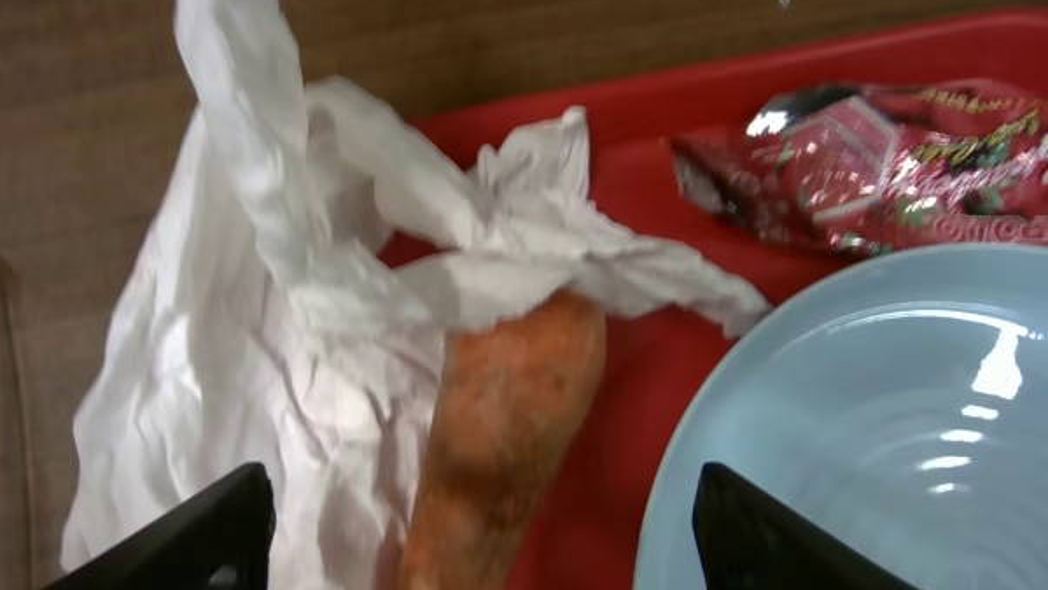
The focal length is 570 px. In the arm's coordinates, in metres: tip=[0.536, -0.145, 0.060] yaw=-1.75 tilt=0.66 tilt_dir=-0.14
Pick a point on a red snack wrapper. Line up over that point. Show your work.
Red snack wrapper: at (870, 168)
Spot straight below the gripper: (488, 471)
Error right in the picture ≈ 0.105 m
Error up in the picture ≈ 0.080 m
Picture right, in the arm's axes = (cos(yaw), sin(yaw)) = (cos(-1.75), sin(-1.75)) = (-0.178, -0.984)
Picture up, in the arm's axes = (-sin(yaw), cos(yaw)) = (0.984, -0.178)
Move = error right × picture right + error up × picture up = 0.105 × (-0.178, -0.984) + 0.080 × (0.984, -0.178) = (0.060, -0.118) m
Target = tip + move = (0.536, -0.145) + (0.060, -0.118) = (0.596, -0.263) m
Distance to move = √(0.060² + (-0.118)²) = 0.132 m
Lined up already (within 0.02 m)? 0.132 ≥ 0.02, so no
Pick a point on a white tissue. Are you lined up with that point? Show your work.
White tissue: at (272, 361)
Spot straight below the gripper: (488, 471)
Error right in the picture ≈ -0.055 m
Error up in the picture ≈ 0.025 m
Picture right, in the arm's axes = (cos(yaw), sin(yaw)) = (cos(-1.75), sin(-1.75)) = (-0.178, -0.984)
Picture up, in the arm's axes = (-sin(yaw), cos(yaw)) = (0.984, -0.178)
Move = error right × picture right + error up × picture up = -0.055 × (-0.178, -0.984) + 0.025 × (0.984, -0.178) = (0.034, 0.050) m
Target = tip + move = (0.536, -0.145) + (0.034, 0.050) = (0.570, -0.095) m
Distance to move = √(0.034² + 0.050²) = 0.060 m
Lined up (within 0.02 m)? 0.060 ≥ 0.02, so no
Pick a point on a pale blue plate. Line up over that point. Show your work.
Pale blue plate: at (870, 407)
Spot straight below the gripper: (488, 471)
Error right in the picture ≈ 0.104 m
Error up in the picture ≈ 0.015 m
Picture right, in the arm's axes = (cos(yaw), sin(yaw)) = (cos(-1.75), sin(-1.75)) = (-0.178, -0.984)
Picture up, in the arm's axes = (-sin(yaw), cos(yaw)) = (0.984, -0.178)
Move = error right × picture right + error up × picture up = 0.104 × (-0.178, -0.984) + 0.015 × (0.984, -0.178) = (-0.004, -0.105) m
Target = tip + move = (0.536, -0.145) + (-0.004, -0.105) = (0.532, -0.250) m
Distance to move = √((-0.004)² + (-0.105)²) = 0.105 m
Lined up already (within 0.02 m)? 0.105 ≥ 0.02, so no
